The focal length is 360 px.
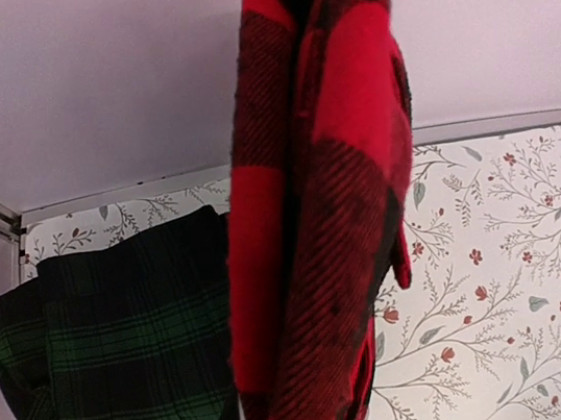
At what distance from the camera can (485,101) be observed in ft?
1.22

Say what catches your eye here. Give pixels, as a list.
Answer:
- shirt [315,224]

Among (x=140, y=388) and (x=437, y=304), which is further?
(x=437, y=304)

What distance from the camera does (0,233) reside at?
1.181 feet

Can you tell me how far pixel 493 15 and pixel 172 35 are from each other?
26.7 centimetres

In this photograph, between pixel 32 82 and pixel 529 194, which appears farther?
pixel 529 194

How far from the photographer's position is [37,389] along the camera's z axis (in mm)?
253

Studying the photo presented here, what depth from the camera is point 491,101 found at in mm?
372

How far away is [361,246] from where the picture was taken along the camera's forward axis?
1.82 inches

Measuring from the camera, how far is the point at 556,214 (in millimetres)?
360

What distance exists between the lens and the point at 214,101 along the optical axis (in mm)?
290

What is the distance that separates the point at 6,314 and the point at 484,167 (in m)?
0.55

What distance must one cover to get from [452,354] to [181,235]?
0.933ft

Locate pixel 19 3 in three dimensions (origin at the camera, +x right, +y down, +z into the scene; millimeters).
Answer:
(-157, -127, 150)

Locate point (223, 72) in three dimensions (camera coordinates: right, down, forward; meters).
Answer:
(-0.044, -0.108, 0.262)

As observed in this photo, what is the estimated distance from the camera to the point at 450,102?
0.36m

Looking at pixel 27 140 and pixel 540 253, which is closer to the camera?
pixel 27 140

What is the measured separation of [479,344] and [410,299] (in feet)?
0.30
